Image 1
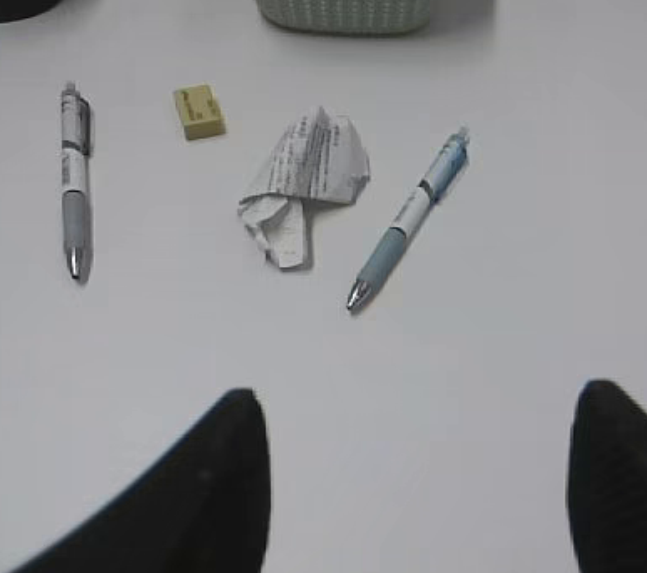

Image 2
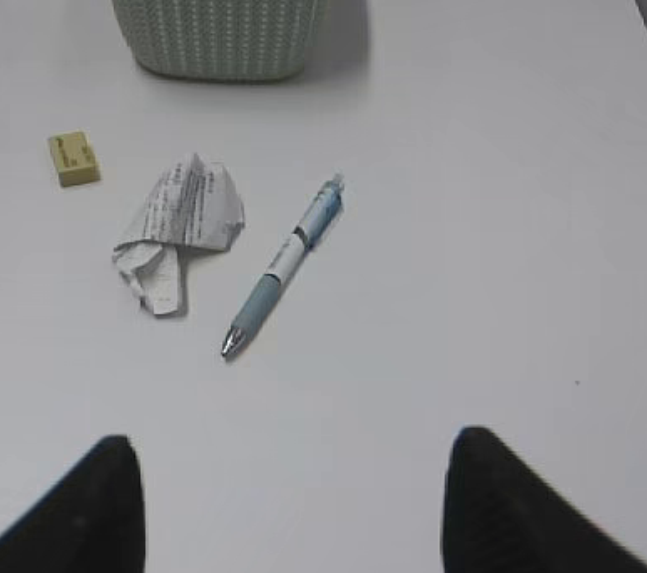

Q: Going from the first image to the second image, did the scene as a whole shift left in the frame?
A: yes
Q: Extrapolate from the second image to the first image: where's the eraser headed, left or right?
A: right
